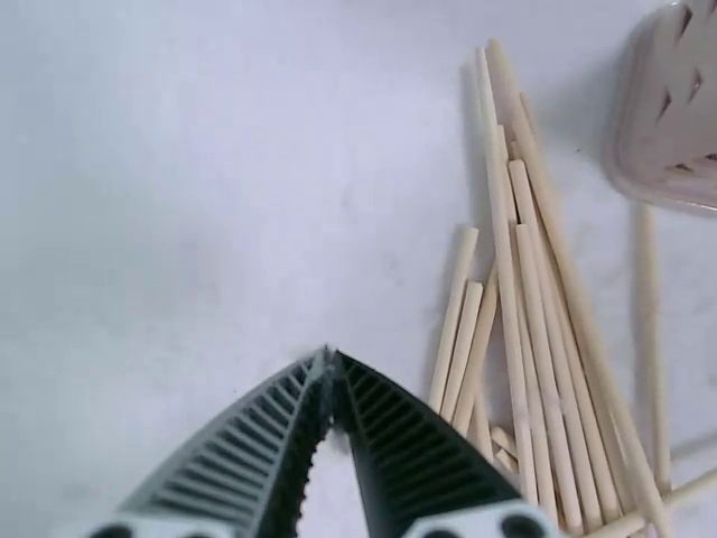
measured depth of the chopsticks at pixel [527, 291]: 18 cm
sensor-to-pixel [440, 311] distance: 19 cm
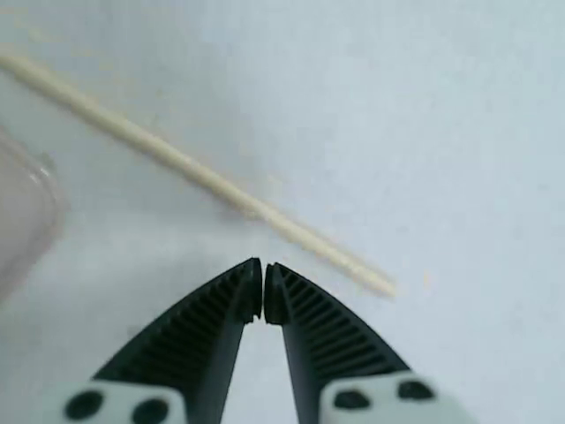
measured depth of the single chopstick at pixel [204, 177]: 16 cm
sensor-to-pixel [356, 235] distance: 18 cm
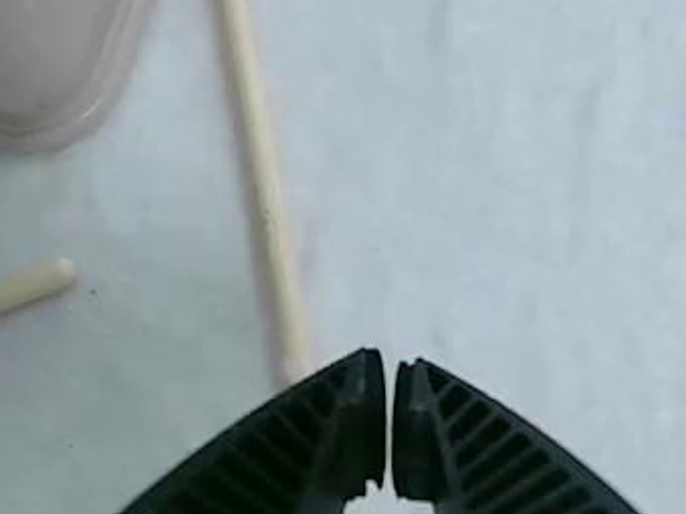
measured depth of the long wooden chopstick at pixel [257, 150]: 18 cm
sensor-to-pixel [523, 452] distance: 11 cm
